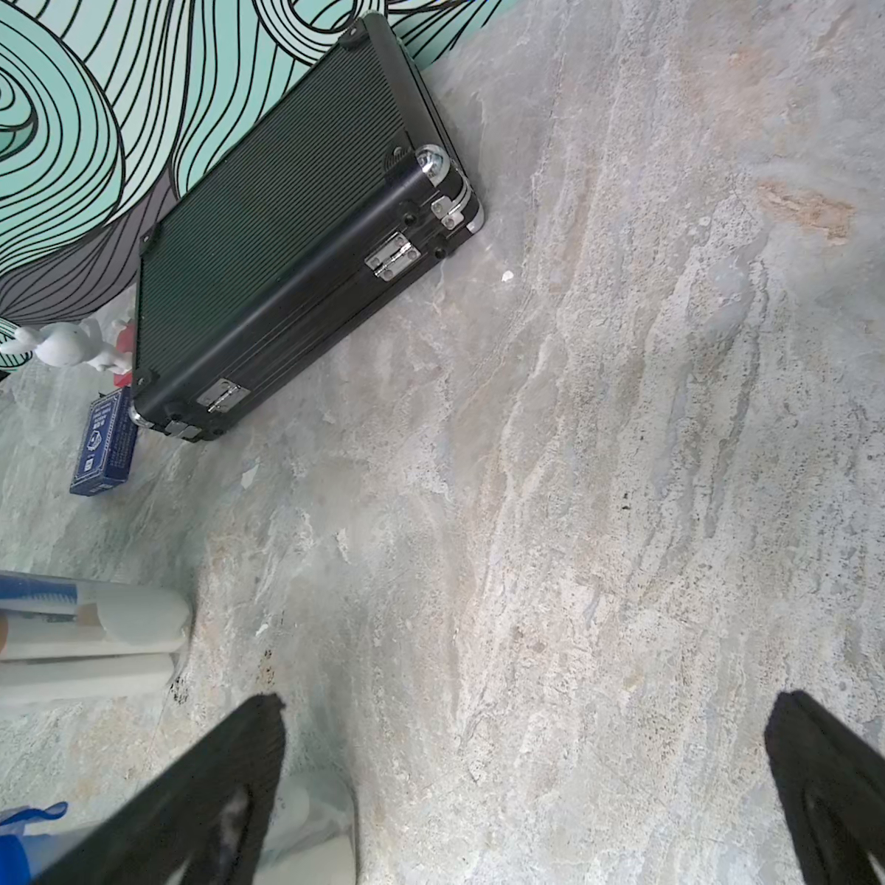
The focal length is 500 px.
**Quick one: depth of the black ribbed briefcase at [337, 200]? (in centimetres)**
33.3 centimetres.

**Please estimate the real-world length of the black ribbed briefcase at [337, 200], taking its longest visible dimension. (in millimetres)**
291 millimetres.

